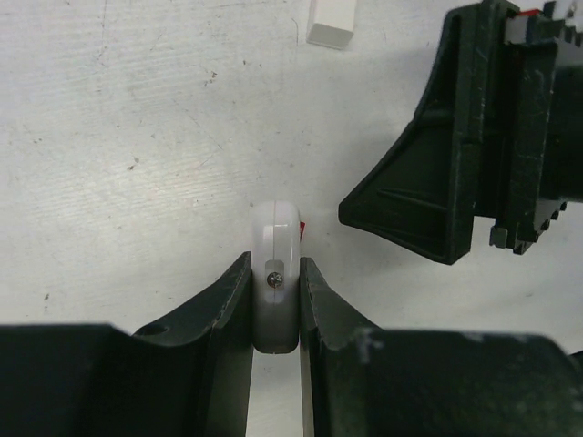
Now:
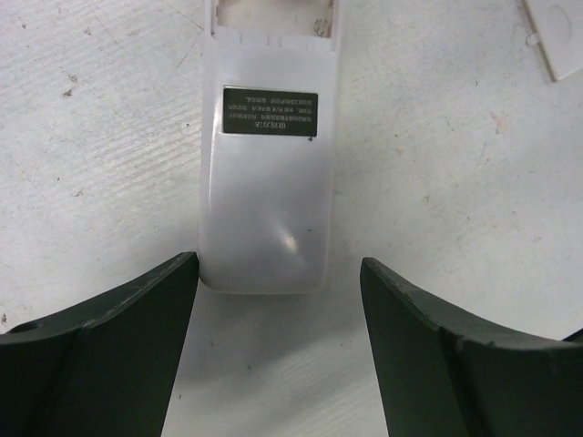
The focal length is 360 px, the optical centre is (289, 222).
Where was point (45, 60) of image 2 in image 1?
[123, 146]
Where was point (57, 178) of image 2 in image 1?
[109, 216]
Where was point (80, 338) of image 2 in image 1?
on the gripper
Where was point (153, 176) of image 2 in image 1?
[168, 226]
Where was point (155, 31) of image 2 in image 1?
[192, 143]
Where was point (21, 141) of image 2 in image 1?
[94, 189]
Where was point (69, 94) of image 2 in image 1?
[131, 168]
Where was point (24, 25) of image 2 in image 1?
[118, 126]
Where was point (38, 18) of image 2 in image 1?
[127, 124]
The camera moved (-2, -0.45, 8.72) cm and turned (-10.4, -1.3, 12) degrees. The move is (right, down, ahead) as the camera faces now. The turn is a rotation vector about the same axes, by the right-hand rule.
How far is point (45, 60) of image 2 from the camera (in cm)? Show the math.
Same point in image 1: (123, 146)
Lens distortion: small
With the camera's turn undone = (123, 146) rotated by (10.4, 1.3, -12) degrees = (106, 114)
Parallax in x = 106 - 45 = 61 px
Pixels from centre = 106 - 289 = -183 px
Depth = (focal length · move right - pixels from centre · move ahead) / parallax = (360 · (-2) - (-183) · 8.72) / 61 = (-720 - (-1595.76)) / 61 = 875.76 / 61 = 14.4 cm
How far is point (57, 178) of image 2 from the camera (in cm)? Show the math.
Same point in image 1: (109, 216)
Lens distortion: small
With the camera's turn undone = (109, 216) rotated by (10.4, 1.3, -12) degrees = (113, 188)
Parallax in x = 113 - 57 = 56 px
Pixels from centre = 113 - 289 = -176 px
Depth = (focal length · move right - pixels from centre · move ahead) / parallax = (360 · (-2) - (-176) · 8.72) / 56 = (-720 - (-1534.72)) / 56 = 814.72 / 56 = 14.5 cm
